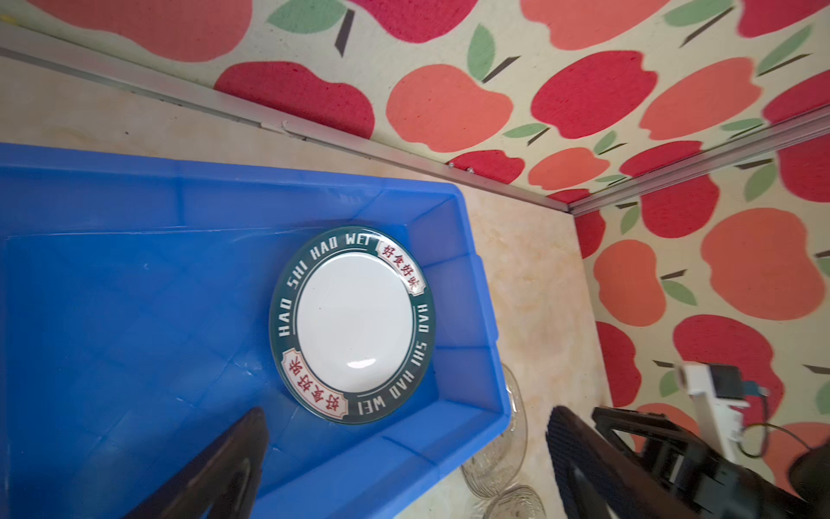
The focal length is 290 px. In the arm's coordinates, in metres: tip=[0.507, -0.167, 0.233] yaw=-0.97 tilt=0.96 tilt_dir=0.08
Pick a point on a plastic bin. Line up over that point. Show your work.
Plastic bin: at (145, 251)
Where the gripper would land: (267, 384)
Gap right in the picture ≈ -0.103 m
Gap up in the picture ≈ 0.096 m
Picture right, in the arm's axes = (cos(yaw), sin(yaw)) = (cos(-0.97), sin(-0.97)) = (0.565, -0.825)
Picture up, in the arm's axes = (-sin(yaw), cos(yaw)) = (0.825, 0.565)
Move = gap right · picture right + gap up · picture up = -0.103 · (0.565, -0.825) + 0.096 · (0.825, 0.565) = (0.021, 0.139) m
New position = tip + move = (0.507, -0.167) + (0.021, 0.139) = (0.528, -0.028) m
Length of the move = √(0.021² + 0.139²) = 0.141 m
Lined up already (within 0.02 m)? 0.141 ≥ 0.02, so no
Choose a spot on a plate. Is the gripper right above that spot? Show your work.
Plate: at (352, 312)
Where the gripper would land: (267, 384)
Gap right in the picture ≈ 0.070 m
Gap up in the picture ≈ 0.062 m
Picture right, in the arm's axes = (cos(yaw), sin(yaw)) = (cos(-0.97), sin(-0.97)) = (0.565, -0.825)
Picture up, in the arm's axes = (-sin(yaw), cos(yaw)) = (0.825, 0.565)
Move = gap right · picture right + gap up · picture up = 0.070 · (0.565, -0.825) + 0.062 · (0.825, 0.565) = (0.091, -0.023) m
New position = tip + move = (0.507, -0.167) + (0.091, -0.023) = (0.598, -0.190) m
Length of the move = √(0.091² + (-0.023)²) = 0.094 m
Lined up (within 0.02 m)? 0.094 ≥ 0.02, so no
